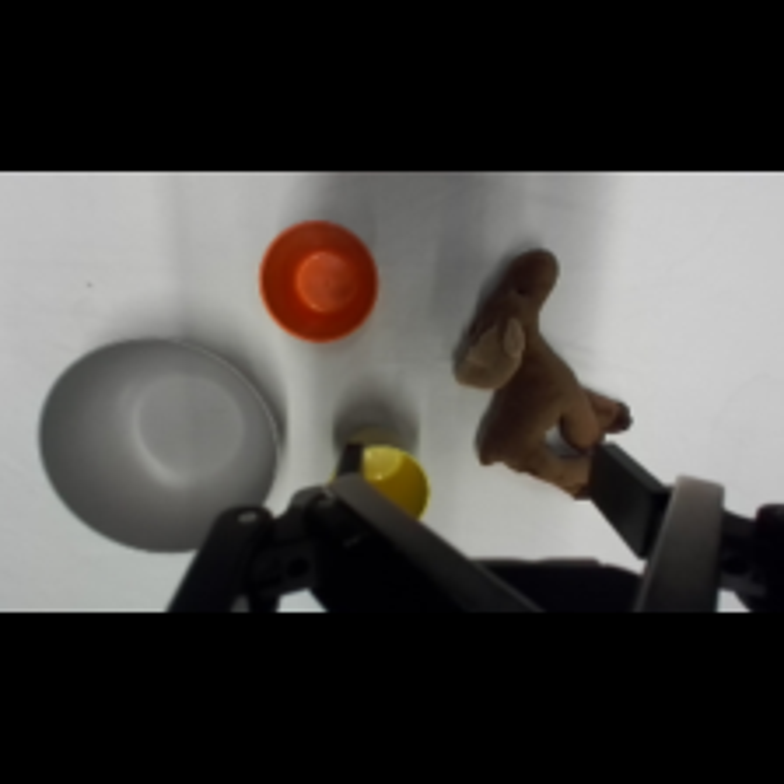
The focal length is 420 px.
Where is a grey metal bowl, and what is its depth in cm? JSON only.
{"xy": [159, 442], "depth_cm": 38.0}
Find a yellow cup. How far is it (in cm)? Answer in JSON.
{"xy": [393, 477], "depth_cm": 38.9}
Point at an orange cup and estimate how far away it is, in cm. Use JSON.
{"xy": [320, 281], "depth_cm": 35.9}
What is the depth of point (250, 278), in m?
0.35
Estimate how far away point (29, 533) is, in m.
0.39
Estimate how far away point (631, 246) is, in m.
0.38
